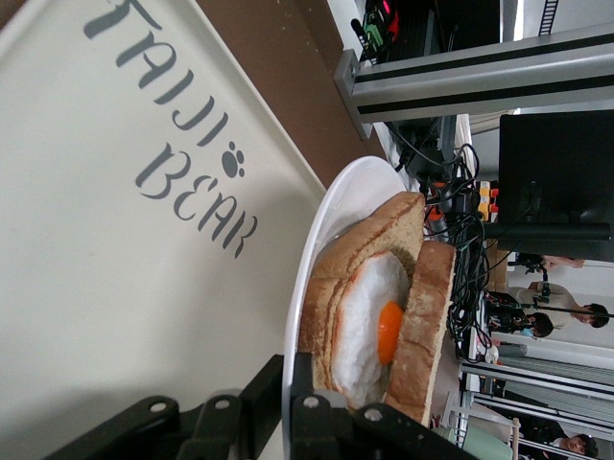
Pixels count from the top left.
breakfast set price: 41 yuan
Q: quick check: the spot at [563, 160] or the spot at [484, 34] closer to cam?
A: the spot at [484, 34]
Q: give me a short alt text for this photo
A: a sideways view of a black gripper at a white plate of food, beside a pale tray with lettering on it.
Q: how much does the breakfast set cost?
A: the breakfast set costs 41 yuan.
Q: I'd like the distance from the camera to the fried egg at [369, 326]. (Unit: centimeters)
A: 18.3 cm
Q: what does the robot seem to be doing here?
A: handling a plate of food
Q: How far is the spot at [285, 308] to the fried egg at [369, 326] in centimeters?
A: 8.7 cm
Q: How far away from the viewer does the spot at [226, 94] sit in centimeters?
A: 20.1 cm
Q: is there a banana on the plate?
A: no, there isn't
